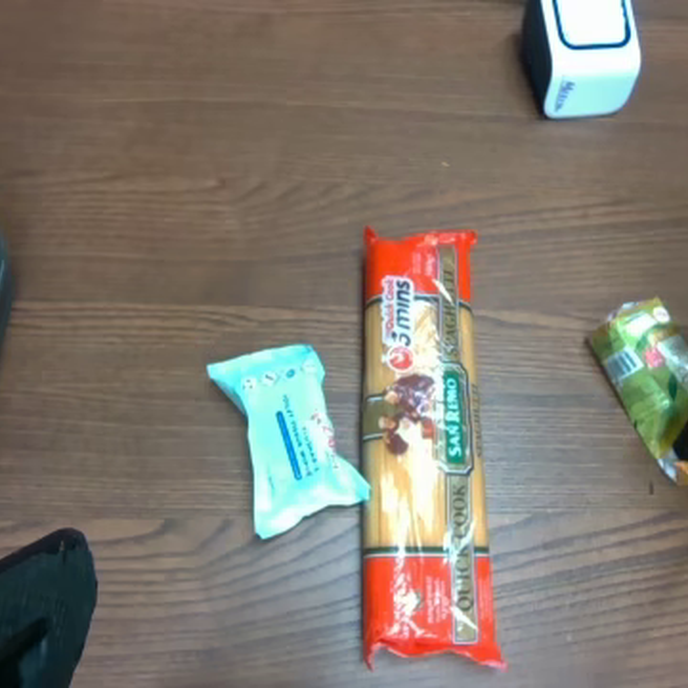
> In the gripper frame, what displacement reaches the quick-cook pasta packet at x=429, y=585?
1.2 cm to the right; 23.2 cm down; 21.0 cm forward.
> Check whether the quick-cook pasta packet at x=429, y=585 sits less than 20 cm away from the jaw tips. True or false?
False.
